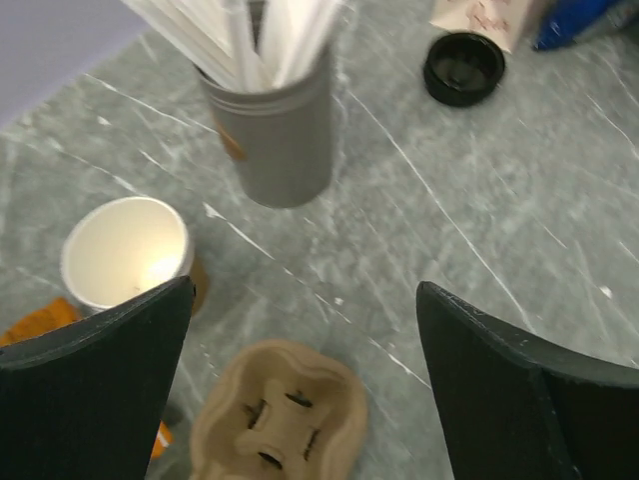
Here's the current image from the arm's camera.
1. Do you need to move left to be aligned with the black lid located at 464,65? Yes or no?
No
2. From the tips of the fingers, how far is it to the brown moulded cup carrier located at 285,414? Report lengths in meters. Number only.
0.190
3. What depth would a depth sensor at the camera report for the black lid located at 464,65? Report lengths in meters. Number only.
0.454
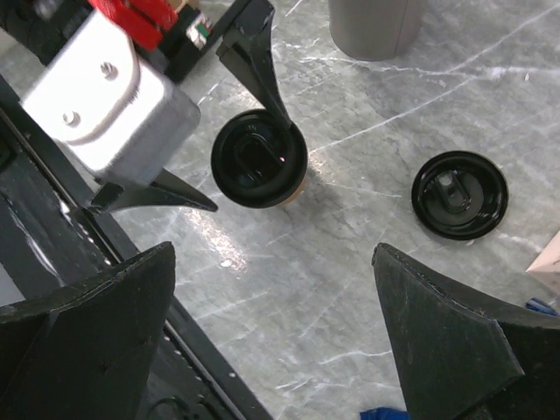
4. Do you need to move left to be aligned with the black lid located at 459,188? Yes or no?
No
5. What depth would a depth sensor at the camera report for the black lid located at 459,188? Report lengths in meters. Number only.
0.354
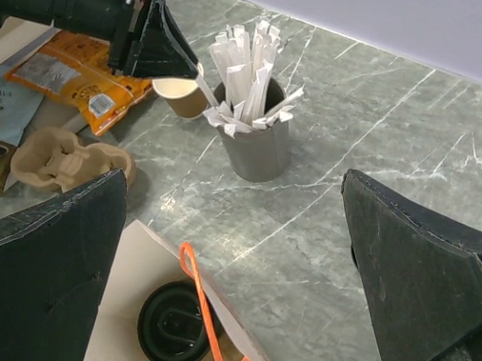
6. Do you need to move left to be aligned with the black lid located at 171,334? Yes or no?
Yes
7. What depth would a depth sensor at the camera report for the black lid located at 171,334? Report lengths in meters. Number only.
0.403
